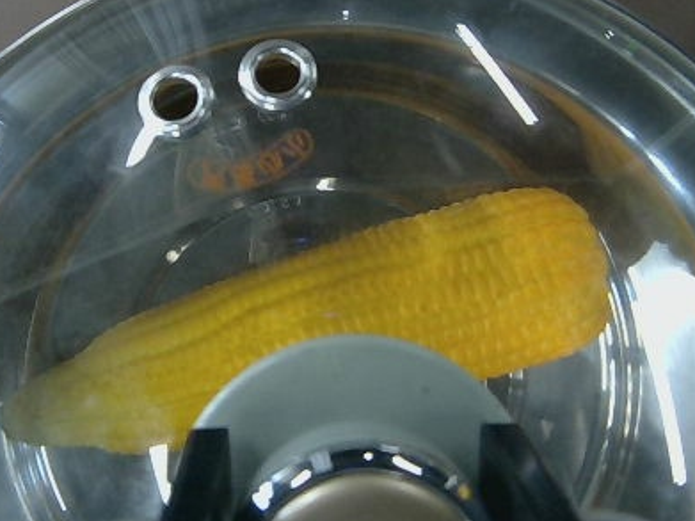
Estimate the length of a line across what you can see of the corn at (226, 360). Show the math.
Real span ≈ 17.0 cm
Opposite edges: (4, 424), (604, 252)
Span in the image = √((604 − 4)² + (424 − 252)²) = 624 px
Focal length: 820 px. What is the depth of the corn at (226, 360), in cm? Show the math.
Distance from the camera = focal length × real span / span in the image = 820 × 17.0 / 624 = 22.3 cm
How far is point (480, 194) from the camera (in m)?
0.245
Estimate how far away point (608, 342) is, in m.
0.231
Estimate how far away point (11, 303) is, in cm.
21.8
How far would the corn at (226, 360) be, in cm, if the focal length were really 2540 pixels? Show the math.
Distance from the camera = focal length × real span / span in the image = 2540 × 17.0 / 624 = 69.2 cm
